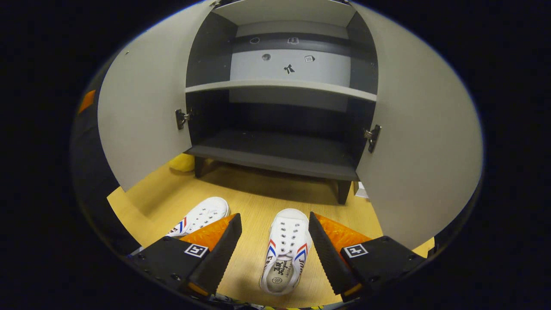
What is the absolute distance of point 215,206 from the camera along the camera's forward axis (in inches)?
10.85

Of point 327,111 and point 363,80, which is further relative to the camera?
point 327,111

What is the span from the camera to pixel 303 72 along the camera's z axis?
0.415 meters

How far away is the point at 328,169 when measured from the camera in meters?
0.301

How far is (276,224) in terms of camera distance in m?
0.250

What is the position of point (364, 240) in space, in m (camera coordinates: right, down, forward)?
(0.070, 0.074, 0.073)

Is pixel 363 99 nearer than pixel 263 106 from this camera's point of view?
Yes

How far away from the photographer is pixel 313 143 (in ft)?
1.486

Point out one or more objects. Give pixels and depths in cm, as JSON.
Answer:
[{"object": "shoe", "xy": [284, 252], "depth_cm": 18.6}, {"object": "wooden floor", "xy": [254, 196], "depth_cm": 37.6}, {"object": "dark bottom shelf", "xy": [275, 155], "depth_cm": 35.5}]

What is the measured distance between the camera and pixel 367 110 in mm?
252

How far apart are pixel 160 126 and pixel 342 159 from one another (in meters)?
0.481

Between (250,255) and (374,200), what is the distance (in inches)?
10.30

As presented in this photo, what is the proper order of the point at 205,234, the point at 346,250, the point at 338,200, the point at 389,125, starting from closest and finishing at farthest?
the point at 346,250 < the point at 205,234 < the point at 389,125 < the point at 338,200

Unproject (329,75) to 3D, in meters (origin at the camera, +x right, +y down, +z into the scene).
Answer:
(0.200, -0.351, 0.402)

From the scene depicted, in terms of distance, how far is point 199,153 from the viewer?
1.102ft

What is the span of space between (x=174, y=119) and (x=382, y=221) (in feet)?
1.630

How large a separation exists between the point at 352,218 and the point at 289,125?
465 millimetres

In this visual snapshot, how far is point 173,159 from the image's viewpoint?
0.388 metres
